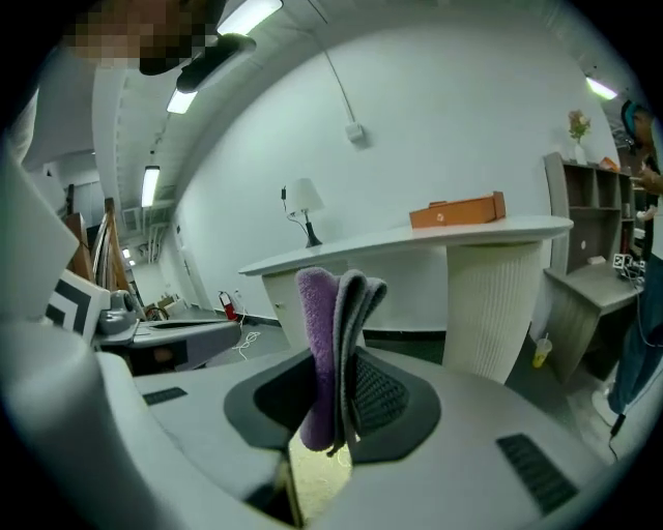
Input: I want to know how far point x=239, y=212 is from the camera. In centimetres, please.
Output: roughly 131.1cm
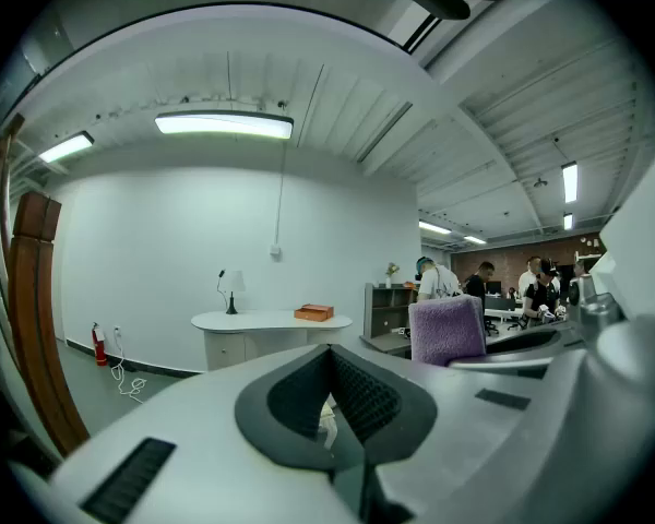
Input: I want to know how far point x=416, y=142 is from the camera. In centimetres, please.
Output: roughly 152.5cm
